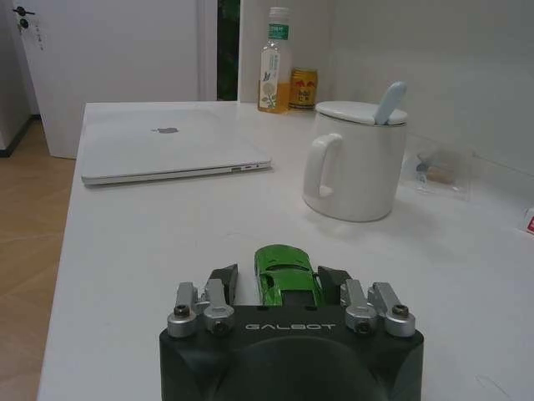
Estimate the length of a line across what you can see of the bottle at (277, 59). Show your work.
Physical span ≈ 6.2 cm
Edges: (261, 59), (291, 60)
Span in the image = sqrt((291 - 261)^2 + (60 - 59)^2) = 30 px
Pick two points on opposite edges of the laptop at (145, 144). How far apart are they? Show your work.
Physical span ≈ 21.2 cm
Edges: (83, 150), (242, 137)
Span in the image = sqrt((242 - 83)^2 + (150 - 137)^2) = 160 px
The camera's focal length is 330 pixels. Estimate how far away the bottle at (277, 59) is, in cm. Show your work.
Distance = focal length * physical span / span in the image = 330 * 6.2 / 30 = 68.2 cm
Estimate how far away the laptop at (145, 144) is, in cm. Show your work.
Distance = focal length * physical span / span in the image = 330 * 21.2 / 160 = 43.7 cm
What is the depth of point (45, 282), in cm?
113.2
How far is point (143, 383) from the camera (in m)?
0.154
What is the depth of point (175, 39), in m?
2.122
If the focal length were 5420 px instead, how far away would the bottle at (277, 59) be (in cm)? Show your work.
Distance = focal length * physical span / span in the image = 5420 * 6.2 / 30 = 1120.1 cm
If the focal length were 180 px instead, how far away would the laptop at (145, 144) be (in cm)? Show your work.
Distance = focal length * physical span / span in the image = 180 * 21.2 / 160 = 23.9 cm
